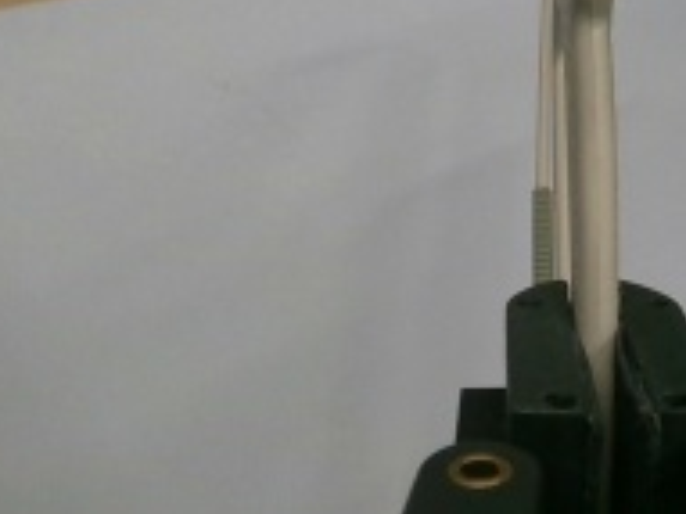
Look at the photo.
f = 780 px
- 3D distance between the point at (378, 113) and the point at (339, 274): 10.3cm
- 3D distance between the point at (52, 422) and the point at (357, 339): 10.2cm
- 3D distance between the point at (278, 62) and the point at (62, 19): 10.6cm
- the point at (339, 274) distance from viewpoint: 31.3cm
- viewer distance to the point at (52, 422): 27.2cm
- front-most of the point at (278, 62), the point at (357, 339): the point at (357, 339)
- measured depth of the point at (62, 19): 42.1cm
